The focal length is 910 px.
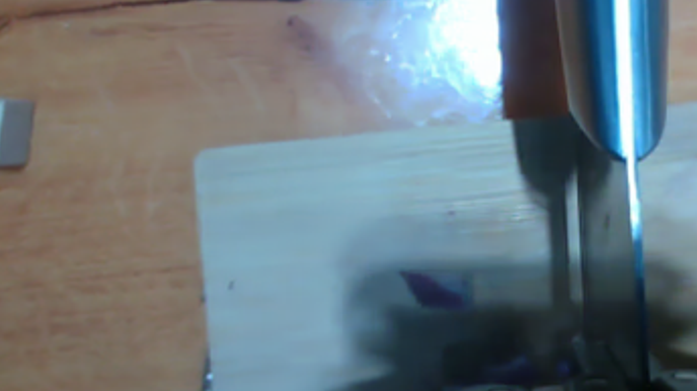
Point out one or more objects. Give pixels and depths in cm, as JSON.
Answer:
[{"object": "board", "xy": [317, 223], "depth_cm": 27.2}]

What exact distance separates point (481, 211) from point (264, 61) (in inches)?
3.26

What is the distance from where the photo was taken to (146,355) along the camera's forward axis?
11.68 inches

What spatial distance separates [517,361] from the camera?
267 millimetres

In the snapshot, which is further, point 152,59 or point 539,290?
point 152,59

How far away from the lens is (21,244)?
0.299 m

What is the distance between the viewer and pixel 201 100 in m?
0.291

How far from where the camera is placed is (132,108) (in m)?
0.294

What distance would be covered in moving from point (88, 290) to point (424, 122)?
0.382ft

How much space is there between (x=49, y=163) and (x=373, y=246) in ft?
0.347

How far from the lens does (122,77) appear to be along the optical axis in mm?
294

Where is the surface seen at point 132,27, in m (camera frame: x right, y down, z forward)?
(-0.066, -0.052, 0.292)

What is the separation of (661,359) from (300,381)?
4.21 inches

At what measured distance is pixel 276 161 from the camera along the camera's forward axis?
273mm

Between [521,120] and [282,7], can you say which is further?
[282,7]

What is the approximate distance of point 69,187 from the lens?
0.297m

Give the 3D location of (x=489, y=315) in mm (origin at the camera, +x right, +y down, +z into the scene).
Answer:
(41, 35, 268)
